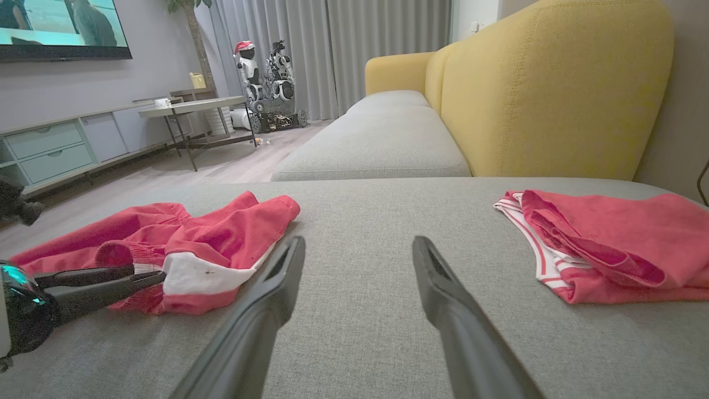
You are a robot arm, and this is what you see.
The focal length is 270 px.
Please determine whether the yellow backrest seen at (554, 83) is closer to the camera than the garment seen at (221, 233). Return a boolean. False
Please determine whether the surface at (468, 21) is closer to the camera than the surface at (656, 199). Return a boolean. False
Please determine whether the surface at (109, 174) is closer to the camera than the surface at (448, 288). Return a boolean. False
